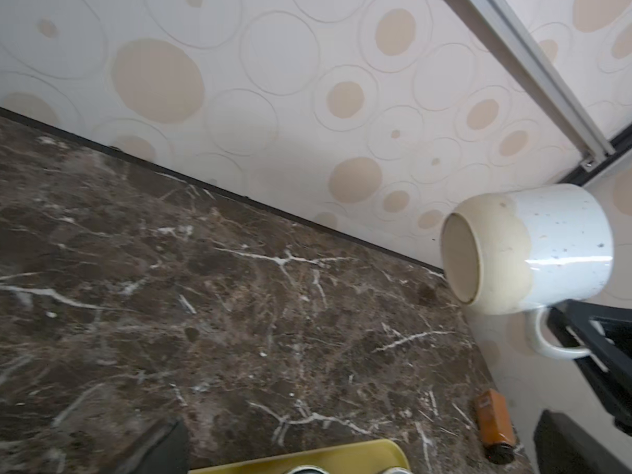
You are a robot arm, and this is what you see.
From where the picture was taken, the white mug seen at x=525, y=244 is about 0.232 metres away.
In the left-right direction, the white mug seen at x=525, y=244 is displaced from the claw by 0.110 metres to the right.
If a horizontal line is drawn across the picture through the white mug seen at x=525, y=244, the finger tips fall below it.
